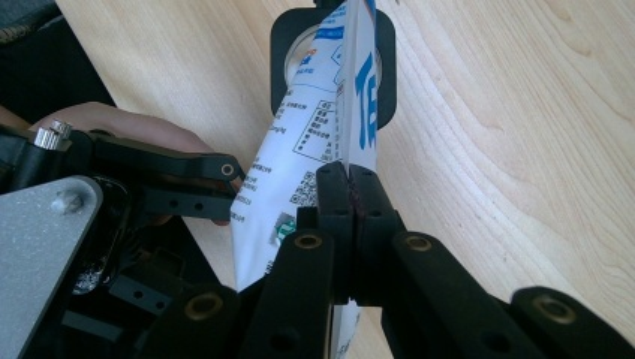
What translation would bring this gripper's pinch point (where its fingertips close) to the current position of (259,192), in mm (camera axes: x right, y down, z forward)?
(-35, -1, 35)

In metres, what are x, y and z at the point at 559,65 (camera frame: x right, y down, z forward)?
(0.201, -0.095, 0.268)

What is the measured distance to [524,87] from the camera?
0.881 ft

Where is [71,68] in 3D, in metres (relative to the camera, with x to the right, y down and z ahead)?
(-0.224, -0.102, 0.295)

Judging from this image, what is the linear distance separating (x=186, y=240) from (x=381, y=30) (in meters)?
0.231

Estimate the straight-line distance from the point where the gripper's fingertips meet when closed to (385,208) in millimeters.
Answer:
30

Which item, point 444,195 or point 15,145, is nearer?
point 15,145

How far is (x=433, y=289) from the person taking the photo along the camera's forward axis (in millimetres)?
58

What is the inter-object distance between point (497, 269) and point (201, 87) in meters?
0.292

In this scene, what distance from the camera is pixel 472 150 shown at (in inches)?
10.62

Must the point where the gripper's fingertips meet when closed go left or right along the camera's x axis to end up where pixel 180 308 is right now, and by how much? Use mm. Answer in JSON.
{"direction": "left", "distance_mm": 32}

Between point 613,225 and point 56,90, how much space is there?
0.504 m

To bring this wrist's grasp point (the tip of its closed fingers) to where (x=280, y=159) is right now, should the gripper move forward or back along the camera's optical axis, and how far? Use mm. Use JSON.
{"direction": "forward", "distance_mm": 35}

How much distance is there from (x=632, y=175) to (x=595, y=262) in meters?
0.078

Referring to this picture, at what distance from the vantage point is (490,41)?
26.9 centimetres

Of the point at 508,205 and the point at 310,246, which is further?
the point at 508,205

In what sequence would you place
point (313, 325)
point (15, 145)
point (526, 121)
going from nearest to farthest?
point (313, 325)
point (15, 145)
point (526, 121)

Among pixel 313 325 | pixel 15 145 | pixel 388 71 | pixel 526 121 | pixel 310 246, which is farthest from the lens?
pixel 526 121

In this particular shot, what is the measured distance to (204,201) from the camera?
16.3cm

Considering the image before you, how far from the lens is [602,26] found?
0.267 metres

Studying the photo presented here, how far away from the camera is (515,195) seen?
10.62 inches

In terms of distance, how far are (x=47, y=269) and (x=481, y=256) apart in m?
0.281

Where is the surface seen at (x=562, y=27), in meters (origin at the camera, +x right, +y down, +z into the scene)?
(0.203, -0.126, 0.267)

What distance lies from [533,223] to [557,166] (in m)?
0.051

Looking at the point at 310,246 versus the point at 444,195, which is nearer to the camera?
the point at 310,246

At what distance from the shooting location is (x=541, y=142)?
0.269 meters

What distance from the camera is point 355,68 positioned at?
13.1 cm
